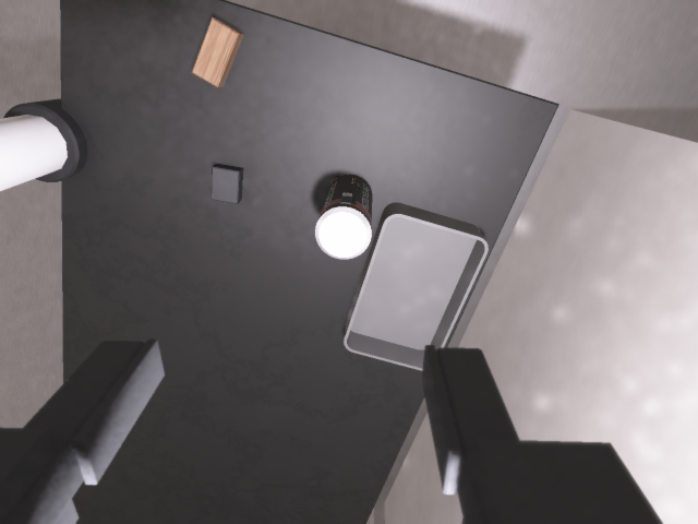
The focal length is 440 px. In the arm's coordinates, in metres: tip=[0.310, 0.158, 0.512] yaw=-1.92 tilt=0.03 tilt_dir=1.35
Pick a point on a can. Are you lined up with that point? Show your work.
Can: at (346, 217)
Going straight down, the gripper lands at: (357, 122)
Error right in the picture ≈ -0.004 m
Error up in the picture ≈ -0.067 m
Picture right, in the arm's axes = (cos(yaw), sin(yaw)) = (cos(-1.92), sin(-1.92)) = (-0.342, -0.940)
Picture up, in the arm's axes = (-sin(yaw), cos(yaw)) = (0.940, -0.342)
Move = error right × picture right + error up × picture up = -0.004 × (-0.342, -0.940) + (-0.067) × (0.940, -0.342) = (-0.062, 0.027) m
New position = tip + move = (0.310, 0.158) + (-0.062, 0.027) = (0.248, 0.185) m
Length of the move = √((-0.062)² + 0.027²) = 0.068 m
Lined up (within 0.02 m)? 0.068 ≥ 0.02, so no
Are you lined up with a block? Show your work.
Block: at (217, 52)
Going straight down, the gripper lands at: (357, 122)
Error right in the picture ≈ -0.145 m
Error up in the picture ≈ 0.070 m
Picture right, in the arm's axes = (cos(yaw), sin(yaw)) = (cos(-1.92), sin(-1.92)) = (-0.342, -0.940)
Picture up, in the arm's axes = (-sin(yaw), cos(yaw)) = (0.940, -0.342)
Move = error right × picture right + error up × picture up = -0.145 × (-0.342, -0.940) + 0.070 × (0.940, -0.342) = (0.115, 0.112) m
New position = tip + move = (0.310, 0.158) + (0.115, 0.112) = (0.425, 0.270) m
Length of the move = √(0.115² + 0.112²) = 0.161 m
Lined up (within 0.02 m)? 0.161 ≥ 0.02, so no
